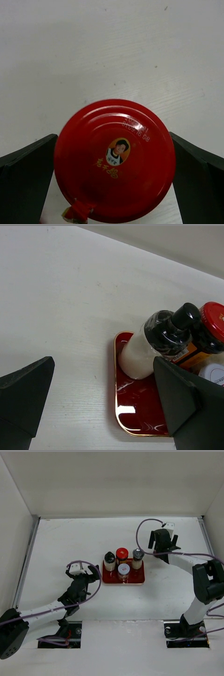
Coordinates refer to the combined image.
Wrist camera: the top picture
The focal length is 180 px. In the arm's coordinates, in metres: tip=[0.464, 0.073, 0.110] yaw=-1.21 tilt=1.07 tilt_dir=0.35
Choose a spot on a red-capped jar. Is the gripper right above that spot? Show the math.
Red-capped jar: pixel (115, 159)
Going straight down, the gripper lands at: (110, 137)
Error right in the image ≈ 0.004 m
Error up in the image ≈ -0.015 m
Image right, in the arm's axes = (cos(yaw), sin(yaw)) = (cos(-1.21), sin(-1.21)) = (0.353, -0.936)
Image up, in the arm's axes = (-sin(yaw), cos(yaw)) = (0.936, 0.353)
Move = error right · image right + error up · image up = 0.004 · (0.353, -0.936) + (-0.015) · (0.936, 0.353) = (-0.013, -0.009) m
Goal = tip + move = (0.464, 0.073) + (-0.013, -0.009) = (0.451, 0.064) m
Length of the move = √((-0.013)² + (-0.009)²) = 0.016 m
Lined up (within 0.02 m)? 0.016 < 0.02, so yes
